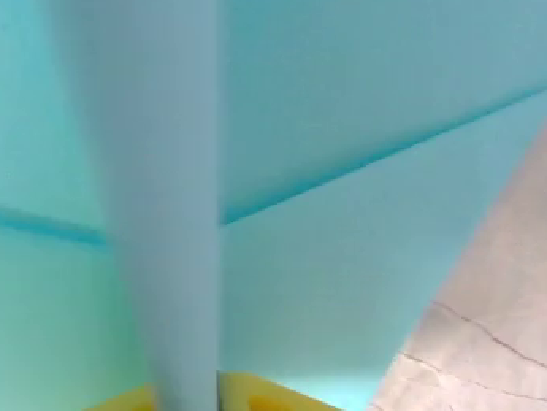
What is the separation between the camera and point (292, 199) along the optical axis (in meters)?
0.096

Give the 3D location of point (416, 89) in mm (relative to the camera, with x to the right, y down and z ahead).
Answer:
(20, -17, 90)

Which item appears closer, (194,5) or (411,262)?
(194,5)

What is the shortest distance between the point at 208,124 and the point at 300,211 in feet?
0.065

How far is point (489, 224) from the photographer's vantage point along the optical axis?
10.0 centimetres

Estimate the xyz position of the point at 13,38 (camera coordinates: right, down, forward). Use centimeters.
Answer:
(-3.7, -2.4, 8.3)

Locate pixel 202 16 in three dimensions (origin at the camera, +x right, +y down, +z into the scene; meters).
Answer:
(-0.010, -0.026, 0.083)

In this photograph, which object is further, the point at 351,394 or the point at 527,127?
the point at 351,394

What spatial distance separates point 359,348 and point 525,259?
3.0cm

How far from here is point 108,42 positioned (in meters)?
0.084

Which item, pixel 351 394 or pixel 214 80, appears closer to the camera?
pixel 214 80

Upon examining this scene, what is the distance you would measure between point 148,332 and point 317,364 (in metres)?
0.030

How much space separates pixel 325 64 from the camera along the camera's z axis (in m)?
0.088

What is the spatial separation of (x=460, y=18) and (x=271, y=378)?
0.066 metres

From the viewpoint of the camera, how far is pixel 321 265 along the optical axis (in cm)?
10.2

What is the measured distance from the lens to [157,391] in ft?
0.272

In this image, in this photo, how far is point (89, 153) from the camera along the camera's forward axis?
0.299 feet

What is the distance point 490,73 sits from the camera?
90mm

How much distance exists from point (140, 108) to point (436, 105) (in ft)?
0.139

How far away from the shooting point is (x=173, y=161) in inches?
3.63
